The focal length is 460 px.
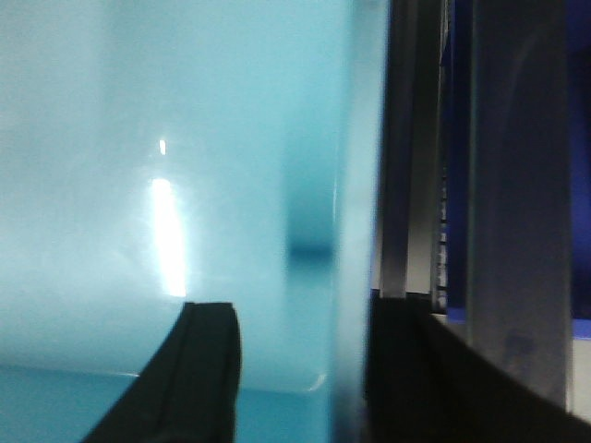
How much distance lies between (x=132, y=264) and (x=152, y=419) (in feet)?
0.456

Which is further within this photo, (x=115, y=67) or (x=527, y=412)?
(x=115, y=67)

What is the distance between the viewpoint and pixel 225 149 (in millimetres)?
193

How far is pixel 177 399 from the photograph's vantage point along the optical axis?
0.240ft

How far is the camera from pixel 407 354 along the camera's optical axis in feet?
0.280

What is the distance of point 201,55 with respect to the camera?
192 millimetres

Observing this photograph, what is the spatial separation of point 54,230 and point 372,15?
0.532ft

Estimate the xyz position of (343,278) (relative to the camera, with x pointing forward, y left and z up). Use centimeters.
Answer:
(9.7, -1.0, -1.5)

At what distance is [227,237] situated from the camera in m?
0.195

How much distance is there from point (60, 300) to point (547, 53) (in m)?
0.233

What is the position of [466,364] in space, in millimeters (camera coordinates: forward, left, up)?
(81, -30, -28)

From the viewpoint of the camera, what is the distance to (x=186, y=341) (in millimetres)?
89

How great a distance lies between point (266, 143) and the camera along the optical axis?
194 mm

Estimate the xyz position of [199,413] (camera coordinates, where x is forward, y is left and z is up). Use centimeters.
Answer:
(7.0, 1.4, -3.2)

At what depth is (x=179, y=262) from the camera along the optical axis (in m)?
0.196

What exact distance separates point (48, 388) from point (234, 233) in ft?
0.342

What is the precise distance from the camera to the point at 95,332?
0.658ft

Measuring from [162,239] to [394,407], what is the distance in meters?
0.144

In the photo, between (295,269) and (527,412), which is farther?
(295,269)

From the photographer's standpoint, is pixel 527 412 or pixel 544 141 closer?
pixel 527 412

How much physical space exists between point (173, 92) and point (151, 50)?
0.065 feet
